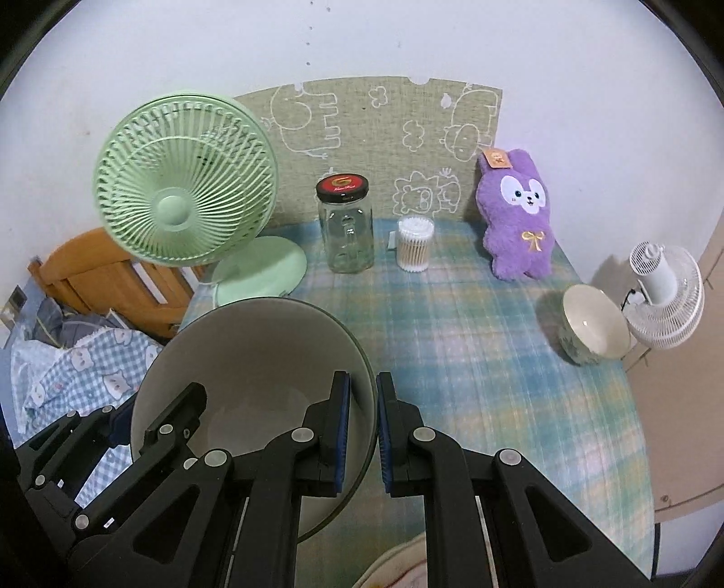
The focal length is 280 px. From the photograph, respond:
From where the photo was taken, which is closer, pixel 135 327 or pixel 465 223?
pixel 465 223

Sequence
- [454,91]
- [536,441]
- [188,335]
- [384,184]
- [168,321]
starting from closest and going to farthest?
[188,335] → [536,441] → [454,91] → [384,184] → [168,321]

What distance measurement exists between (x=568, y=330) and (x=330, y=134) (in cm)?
43.8

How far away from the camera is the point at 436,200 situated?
468 mm

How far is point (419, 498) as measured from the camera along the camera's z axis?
0.227 metres

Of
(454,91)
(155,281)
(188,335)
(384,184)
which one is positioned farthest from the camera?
(155,281)

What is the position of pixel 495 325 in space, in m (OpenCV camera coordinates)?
(0.186, 0.022, 0.351)

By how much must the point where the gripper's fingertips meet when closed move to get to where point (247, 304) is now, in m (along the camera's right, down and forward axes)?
(-0.059, -0.039, 0.007)

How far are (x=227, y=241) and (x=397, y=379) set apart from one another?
9.83 inches

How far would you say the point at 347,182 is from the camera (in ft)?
1.136

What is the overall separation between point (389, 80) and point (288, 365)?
40.9cm

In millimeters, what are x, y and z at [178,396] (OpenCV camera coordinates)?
(-93, 44, 116)

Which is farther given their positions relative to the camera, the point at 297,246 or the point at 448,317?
the point at 297,246

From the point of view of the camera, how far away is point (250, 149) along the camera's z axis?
0.213 metres

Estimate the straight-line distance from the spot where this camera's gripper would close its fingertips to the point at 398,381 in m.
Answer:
0.195

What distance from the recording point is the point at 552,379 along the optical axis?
11.40 inches

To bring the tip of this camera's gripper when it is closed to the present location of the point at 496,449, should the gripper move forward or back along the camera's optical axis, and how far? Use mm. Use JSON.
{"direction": "forward", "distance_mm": 119}

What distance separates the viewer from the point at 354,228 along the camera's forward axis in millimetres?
355

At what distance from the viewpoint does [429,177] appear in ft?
1.422

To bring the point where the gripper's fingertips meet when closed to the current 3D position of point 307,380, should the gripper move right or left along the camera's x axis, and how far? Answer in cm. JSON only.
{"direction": "left", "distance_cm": 2.9}

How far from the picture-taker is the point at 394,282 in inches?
16.30

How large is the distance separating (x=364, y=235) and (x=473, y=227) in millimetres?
242

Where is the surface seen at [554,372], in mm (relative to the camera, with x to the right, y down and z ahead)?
(255, 82, 296)

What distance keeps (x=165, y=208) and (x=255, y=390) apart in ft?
0.642

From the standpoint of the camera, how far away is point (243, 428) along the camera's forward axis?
14.3cm

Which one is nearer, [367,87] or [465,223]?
[367,87]

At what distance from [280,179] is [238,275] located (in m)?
0.182
